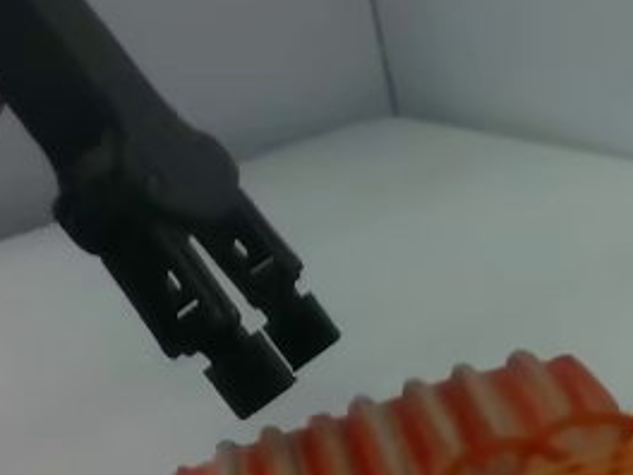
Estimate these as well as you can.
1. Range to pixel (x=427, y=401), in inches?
18.2 in.
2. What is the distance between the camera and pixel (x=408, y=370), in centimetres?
59.4 cm.
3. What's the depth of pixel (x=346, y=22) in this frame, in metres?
1.042 m.
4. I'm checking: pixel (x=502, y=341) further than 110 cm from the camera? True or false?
False.
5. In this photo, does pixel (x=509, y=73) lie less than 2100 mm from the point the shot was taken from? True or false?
True.
